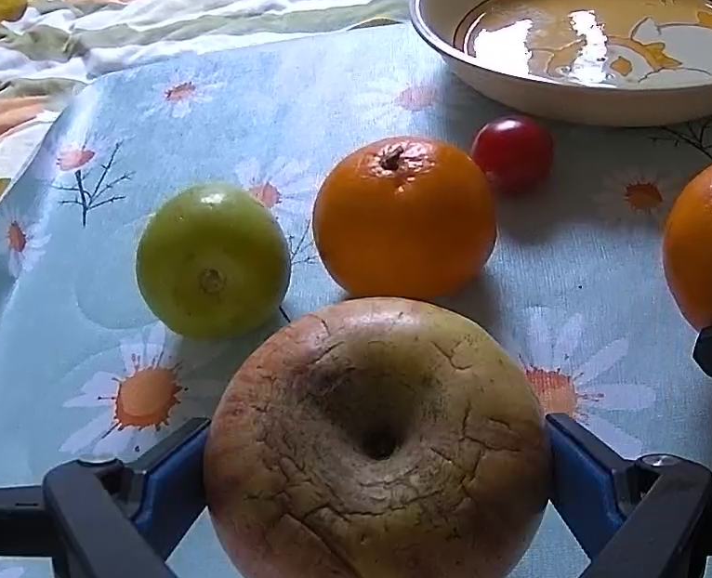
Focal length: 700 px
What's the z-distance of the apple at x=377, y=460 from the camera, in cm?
~12.3 centimetres
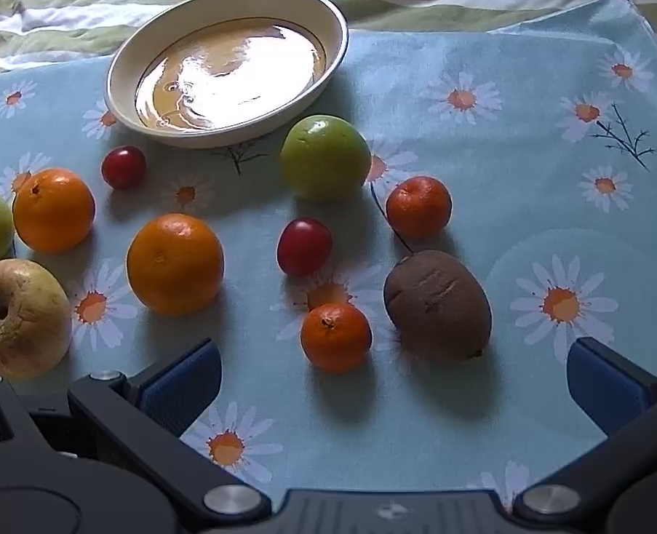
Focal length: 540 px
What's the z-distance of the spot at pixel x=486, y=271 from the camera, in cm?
~31.2 centimetres
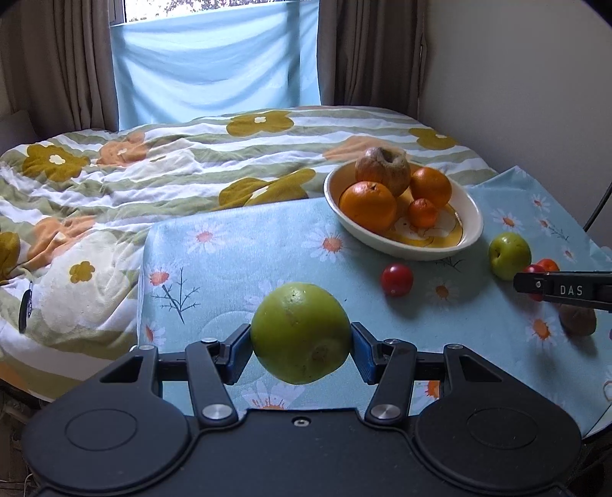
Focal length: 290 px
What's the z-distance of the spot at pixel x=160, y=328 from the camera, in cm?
~23.1 centimetres
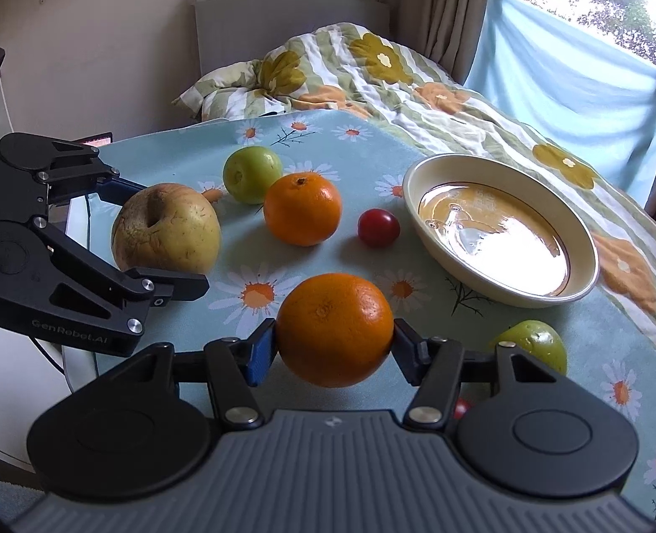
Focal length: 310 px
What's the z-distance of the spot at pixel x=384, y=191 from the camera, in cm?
~30.4 centimetres
